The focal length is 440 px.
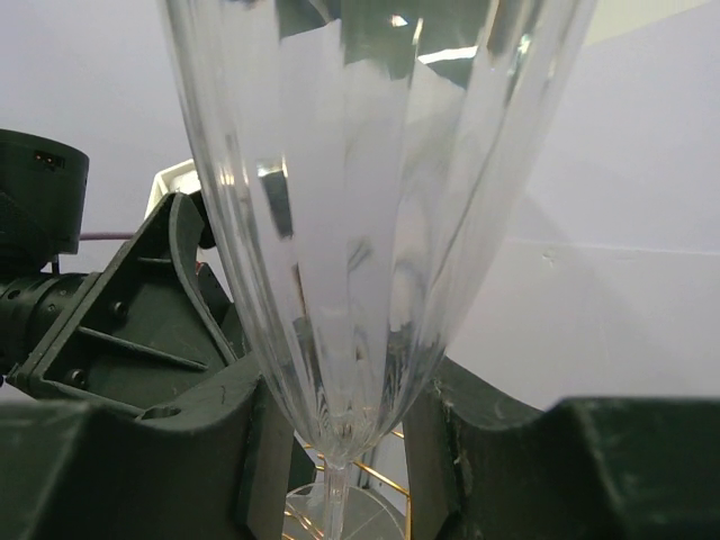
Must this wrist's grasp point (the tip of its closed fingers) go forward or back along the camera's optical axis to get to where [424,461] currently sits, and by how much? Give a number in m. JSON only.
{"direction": "back", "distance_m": 0.059}

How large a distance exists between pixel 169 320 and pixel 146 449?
0.466 ft

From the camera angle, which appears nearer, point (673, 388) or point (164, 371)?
point (164, 371)

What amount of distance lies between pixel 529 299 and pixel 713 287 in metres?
0.262

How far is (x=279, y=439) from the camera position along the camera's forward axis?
0.103m

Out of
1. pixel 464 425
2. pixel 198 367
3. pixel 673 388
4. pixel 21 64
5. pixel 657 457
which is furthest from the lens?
pixel 21 64

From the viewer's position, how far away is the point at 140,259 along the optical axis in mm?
184

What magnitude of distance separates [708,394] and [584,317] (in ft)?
0.591

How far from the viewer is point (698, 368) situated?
0.536m

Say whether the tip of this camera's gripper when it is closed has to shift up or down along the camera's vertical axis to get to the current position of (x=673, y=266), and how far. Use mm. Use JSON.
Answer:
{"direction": "up", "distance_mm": 30}

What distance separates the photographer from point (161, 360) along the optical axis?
0.164 m

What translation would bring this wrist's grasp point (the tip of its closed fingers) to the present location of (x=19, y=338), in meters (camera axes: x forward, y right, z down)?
(0.053, -0.153, 0.011)

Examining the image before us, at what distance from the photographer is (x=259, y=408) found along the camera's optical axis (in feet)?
0.273

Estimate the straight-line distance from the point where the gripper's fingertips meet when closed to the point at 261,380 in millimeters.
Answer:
60

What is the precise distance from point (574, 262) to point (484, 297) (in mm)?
186

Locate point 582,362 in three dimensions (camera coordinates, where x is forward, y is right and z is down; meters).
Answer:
(0.658, 0.342, 0.131)

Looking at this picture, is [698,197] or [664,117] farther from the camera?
[664,117]

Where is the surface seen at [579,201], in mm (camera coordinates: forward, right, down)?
(704, 362, -118)

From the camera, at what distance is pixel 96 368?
0.542 ft

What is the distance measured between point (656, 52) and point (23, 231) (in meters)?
0.801

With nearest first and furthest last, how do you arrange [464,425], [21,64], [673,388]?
[464,425], [673,388], [21,64]

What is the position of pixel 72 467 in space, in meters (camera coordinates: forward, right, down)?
(0.034, -0.022, 0.015)

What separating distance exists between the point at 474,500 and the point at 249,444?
0.038 m

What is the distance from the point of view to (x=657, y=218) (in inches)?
23.69

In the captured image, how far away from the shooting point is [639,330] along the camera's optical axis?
23.58 inches

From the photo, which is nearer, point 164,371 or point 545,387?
point 164,371

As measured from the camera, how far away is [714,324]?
529 millimetres
